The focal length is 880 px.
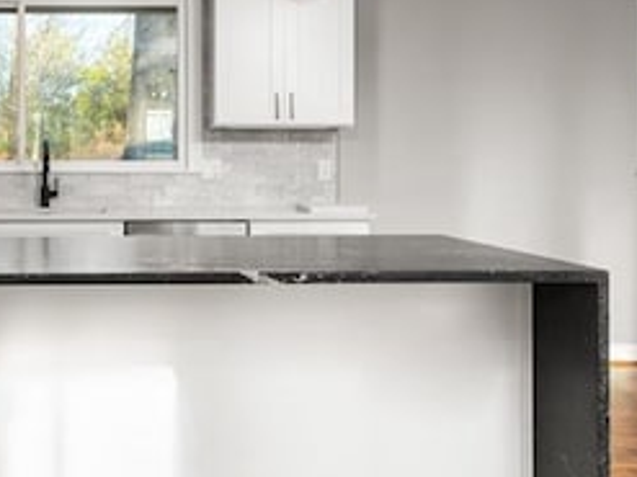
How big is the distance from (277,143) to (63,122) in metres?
1.19

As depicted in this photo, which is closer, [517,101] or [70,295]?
[70,295]

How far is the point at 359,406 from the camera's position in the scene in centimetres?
241

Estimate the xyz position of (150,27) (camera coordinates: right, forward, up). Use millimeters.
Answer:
(-916, 4689, 1164)

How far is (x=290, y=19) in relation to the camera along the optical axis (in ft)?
14.8

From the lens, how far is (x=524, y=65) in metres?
5.15

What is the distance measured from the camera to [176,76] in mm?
4725

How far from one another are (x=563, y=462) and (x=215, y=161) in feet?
9.31

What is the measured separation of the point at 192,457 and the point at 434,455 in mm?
632

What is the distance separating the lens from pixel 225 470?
2.35m

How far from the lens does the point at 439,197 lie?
512 centimetres

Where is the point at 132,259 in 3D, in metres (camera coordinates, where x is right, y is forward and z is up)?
(-0.45, 2.10, -0.05)

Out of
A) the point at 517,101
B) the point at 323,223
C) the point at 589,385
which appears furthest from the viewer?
the point at 517,101

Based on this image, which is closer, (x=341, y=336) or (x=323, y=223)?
(x=341, y=336)

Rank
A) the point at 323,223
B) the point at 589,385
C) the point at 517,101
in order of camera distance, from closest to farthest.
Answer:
the point at 589,385 < the point at 323,223 < the point at 517,101

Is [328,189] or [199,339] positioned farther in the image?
[328,189]

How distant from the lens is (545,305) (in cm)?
241

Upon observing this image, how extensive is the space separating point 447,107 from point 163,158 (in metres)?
1.60

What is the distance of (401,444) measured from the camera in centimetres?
245

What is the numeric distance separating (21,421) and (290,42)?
9.25 ft

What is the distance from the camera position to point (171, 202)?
4767mm

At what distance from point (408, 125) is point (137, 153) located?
4.95ft

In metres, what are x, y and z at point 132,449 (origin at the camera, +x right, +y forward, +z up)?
(-0.49, 2.30, -0.55)
